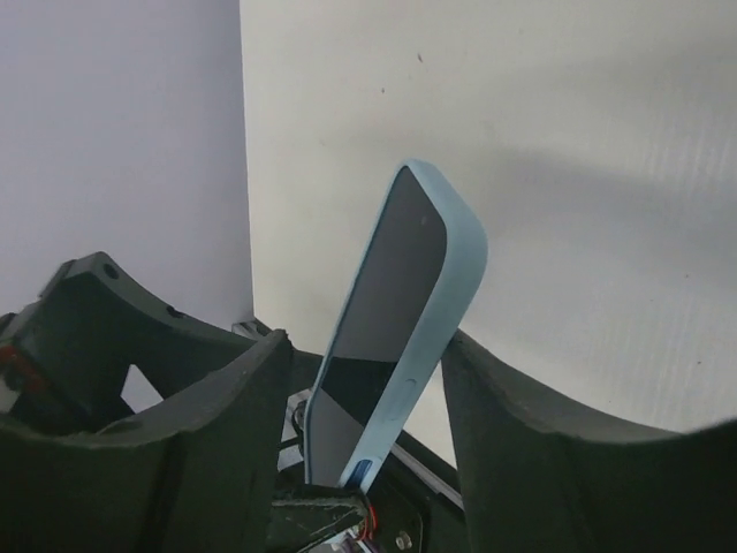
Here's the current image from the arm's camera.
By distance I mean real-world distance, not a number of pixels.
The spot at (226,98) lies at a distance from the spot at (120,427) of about 22.8 in.
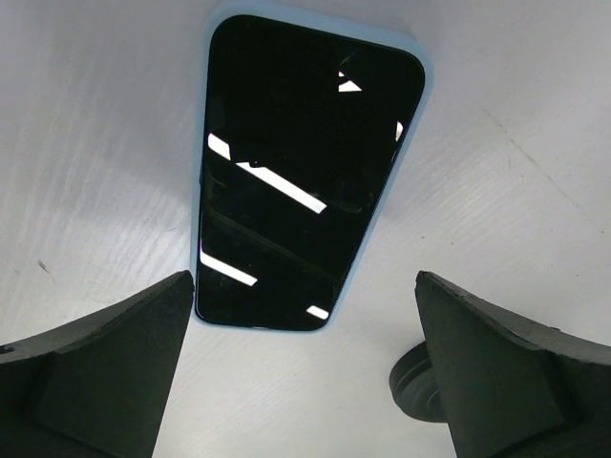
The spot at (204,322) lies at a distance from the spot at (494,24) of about 7.5 in.
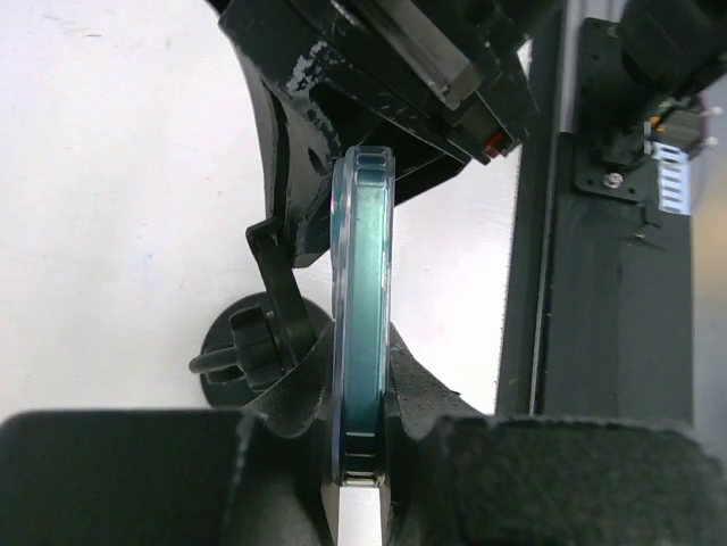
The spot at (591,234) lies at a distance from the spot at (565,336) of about 3.7 in.
